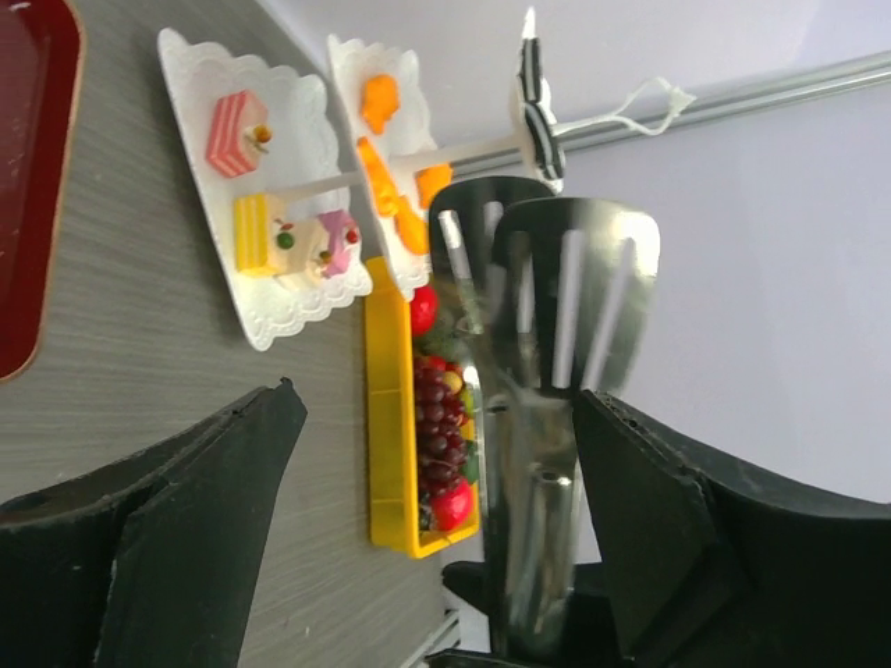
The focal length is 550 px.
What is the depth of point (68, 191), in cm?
32.4
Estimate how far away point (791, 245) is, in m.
0.766
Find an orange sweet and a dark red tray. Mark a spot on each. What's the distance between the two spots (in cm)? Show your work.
Orange sweet: pixel (382, 89), depth ≈ 43.9 cm
Dark red tray: pixel (42, 41), depth ≈ 32.0 cm
Difference across the image ≈ 18.8 cm
Depth difference = 43.9 - 32.0 = 11.9 cm
Total distance = √(difference across the image² + depth difference²) = √(18.8² + 11.9²) = 22.2 cm
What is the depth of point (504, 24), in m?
0.651
